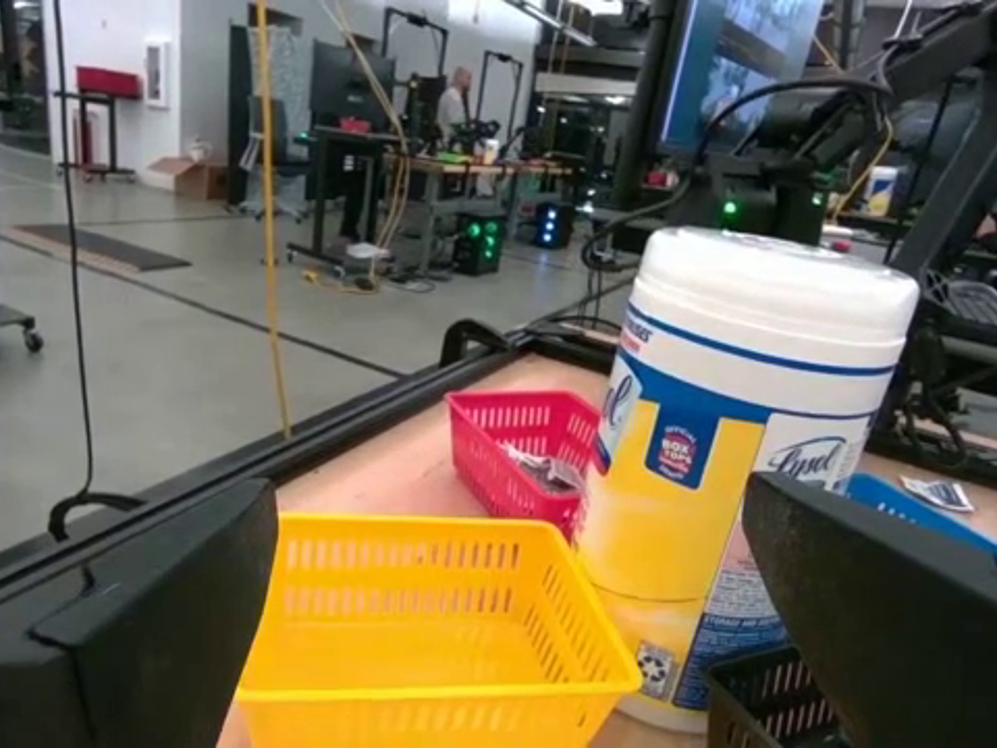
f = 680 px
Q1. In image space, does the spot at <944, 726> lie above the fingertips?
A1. No.

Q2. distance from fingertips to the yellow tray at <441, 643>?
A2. 9.6 inches away.

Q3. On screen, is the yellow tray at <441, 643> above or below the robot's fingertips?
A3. The yellow tray at <441, 643> appears below the robot's fingertips in the picture.

